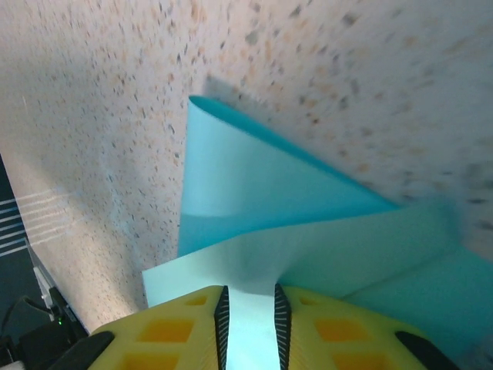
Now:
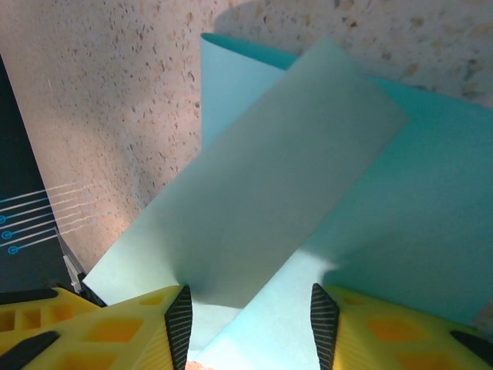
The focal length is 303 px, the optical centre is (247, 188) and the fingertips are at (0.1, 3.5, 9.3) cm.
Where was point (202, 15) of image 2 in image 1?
[182, 78]
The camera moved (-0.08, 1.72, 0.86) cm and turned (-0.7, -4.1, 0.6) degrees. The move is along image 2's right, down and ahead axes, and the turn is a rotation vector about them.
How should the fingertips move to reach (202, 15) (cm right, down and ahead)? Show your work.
Same point in image 1: (182, 78)
Lens distortion: small
Corrected for the turn = (182, 78) rotated by (0.7, 4.1, -0.6) degrees = (203, 76)
Shift in y = 76 − 15 = 61 px
Pixels from centre = 76 − 188 = -112 px
Depth = (focal length × move down − pixels from centre × move ahead) ÷ shift = (303 × 1.72 − (-112) × 0.86) ÷ 61 = (521.16 − (-96.32)) ÷ 61 = 617.48 ÷ 61 = 10.1 cm
Right of the camera = (x − centre x) × depth ÷ focal length = (202 − 247) × 10.1 ÷ 303 = -1.5 cm
Down from the camera = (y − centre y) × depth ÷ focal length = (15 − 188) × 10.1 ÷ 303 = -5.8 cm
Offset = (right, down, depth) − fingertips = (-1.5, -5.8, 10.1) − (0.1, 3.5, 9.3) = (-1.6, -9.3, 0.8) cm
Between the fingers? no
